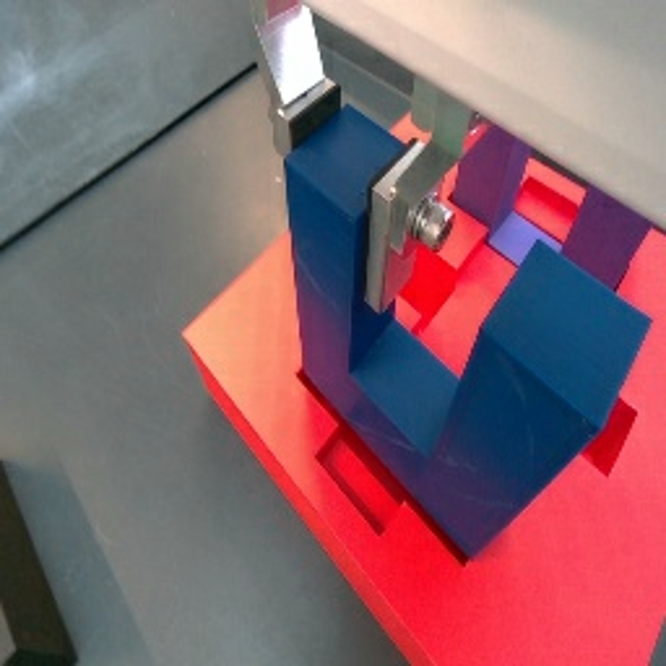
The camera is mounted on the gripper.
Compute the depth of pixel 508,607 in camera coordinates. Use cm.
16.0 cm
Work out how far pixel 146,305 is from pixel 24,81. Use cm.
19.9 cm
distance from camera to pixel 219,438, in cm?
25.8 cm
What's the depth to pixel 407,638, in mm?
170 mm
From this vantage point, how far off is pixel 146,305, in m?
0.309 m
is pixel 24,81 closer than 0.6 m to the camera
Yes
